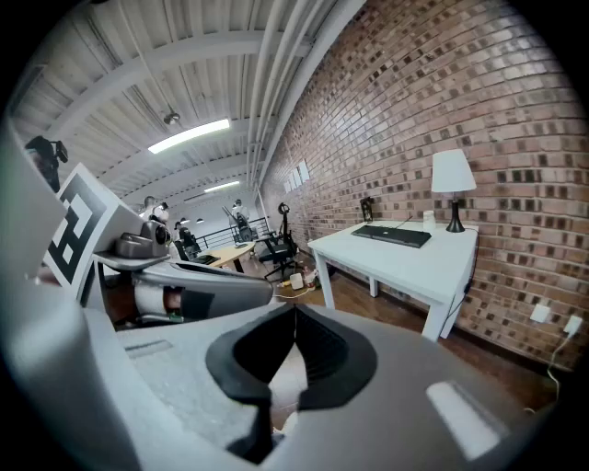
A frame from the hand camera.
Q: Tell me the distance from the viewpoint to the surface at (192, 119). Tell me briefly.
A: The depth is 154 cm.
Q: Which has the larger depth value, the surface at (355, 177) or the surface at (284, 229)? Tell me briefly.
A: The surface at (284, 229) lies farther out.
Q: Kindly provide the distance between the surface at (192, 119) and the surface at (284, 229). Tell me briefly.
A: The distance is about 235 cm.
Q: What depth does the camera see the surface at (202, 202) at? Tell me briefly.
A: The surface at (202, 202) sits about 388 cm away.
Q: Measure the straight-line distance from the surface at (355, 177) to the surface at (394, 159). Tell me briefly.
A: The distance is about 38 cm.
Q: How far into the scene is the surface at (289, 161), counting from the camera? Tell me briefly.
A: Maybe 221 cm.
